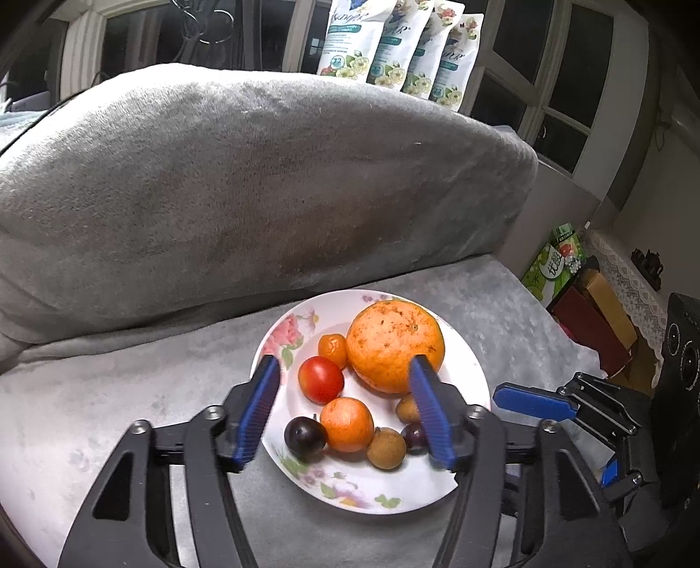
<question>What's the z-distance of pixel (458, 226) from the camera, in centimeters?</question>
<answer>Approx. 30 cm.</answer>
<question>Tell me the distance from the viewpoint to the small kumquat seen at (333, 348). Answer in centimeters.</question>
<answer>Approx. 20 cm.</answer>
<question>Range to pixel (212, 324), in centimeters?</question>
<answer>Approx. 22 cm.</answer>
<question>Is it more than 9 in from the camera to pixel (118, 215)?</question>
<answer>No.</answer>
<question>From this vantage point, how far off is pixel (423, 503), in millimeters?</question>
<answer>Approx. 118 mm.</answer>
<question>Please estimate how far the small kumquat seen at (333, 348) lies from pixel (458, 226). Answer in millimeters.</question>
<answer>Approx. 219 mm.</answer>
